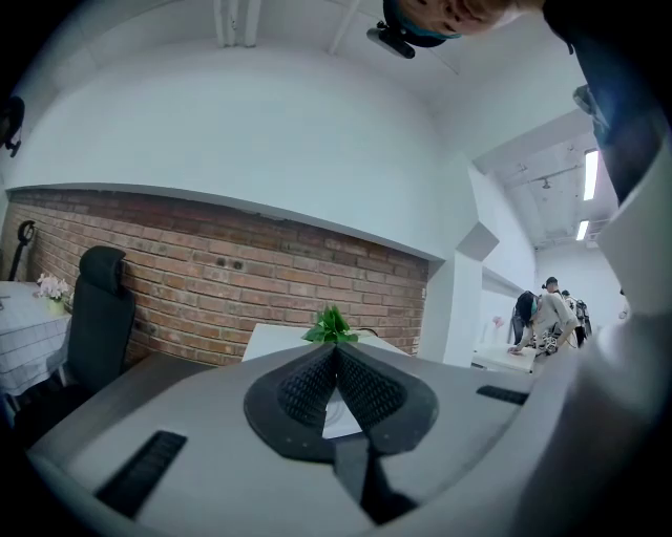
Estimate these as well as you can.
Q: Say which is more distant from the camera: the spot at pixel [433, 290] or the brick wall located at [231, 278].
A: the spot at pixel [433, 290]
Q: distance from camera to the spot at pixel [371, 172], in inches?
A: 26.7 in
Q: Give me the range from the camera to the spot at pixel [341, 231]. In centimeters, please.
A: 65.9 cm
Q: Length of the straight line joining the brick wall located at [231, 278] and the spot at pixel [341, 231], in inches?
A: 19.2 in
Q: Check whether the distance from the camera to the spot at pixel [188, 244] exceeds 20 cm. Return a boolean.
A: true
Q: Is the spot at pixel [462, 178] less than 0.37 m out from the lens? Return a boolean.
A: false
